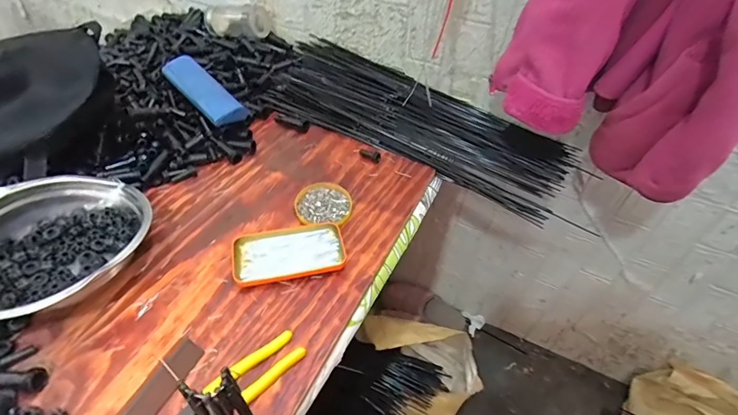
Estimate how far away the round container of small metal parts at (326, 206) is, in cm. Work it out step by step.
Edge pixels: (293, 204), (352, 204)
True size ≈ 8.8 cm
Apparent size = 352 − 293 = 59 px
Focal length ≈ 410 px
Depth = focal length × true size ÷ apparent size = 410 × 8.8 ÷ 59 = 61.2 cm
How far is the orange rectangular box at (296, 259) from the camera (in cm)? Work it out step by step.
Edge pixels: (232, 264), (343, 243)
True size ≈ 15.0 cm
Apparent size = √((343 − 232)² + (264 − 243)²) = 113 px
Depth = focal length × true size ÷ apparent size = 410 × 15.0 ÷ 113 = 54.4 cm
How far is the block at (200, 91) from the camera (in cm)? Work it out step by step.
Edge pixels: (170, 61), (237, 122)
True size ≈ 15.6 cm
Apparent size = √((237 − 170)² + (122 − 61)²) = 91 px
Depth = focal length × true size ÷ apparent size = 410 × 15.6 ÷ 91 = 70.3 cm
